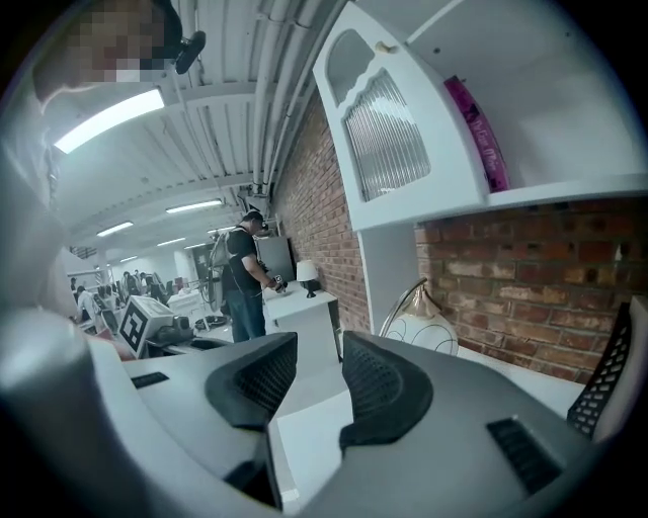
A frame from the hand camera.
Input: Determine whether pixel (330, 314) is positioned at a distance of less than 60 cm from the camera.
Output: nope
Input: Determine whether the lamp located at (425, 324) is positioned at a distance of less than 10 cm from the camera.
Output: nope
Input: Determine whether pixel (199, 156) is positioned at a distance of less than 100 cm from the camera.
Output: nope
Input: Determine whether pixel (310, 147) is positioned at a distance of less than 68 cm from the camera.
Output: nope
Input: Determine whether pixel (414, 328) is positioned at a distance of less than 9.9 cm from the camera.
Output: nope
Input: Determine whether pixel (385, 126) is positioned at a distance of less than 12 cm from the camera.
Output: nope
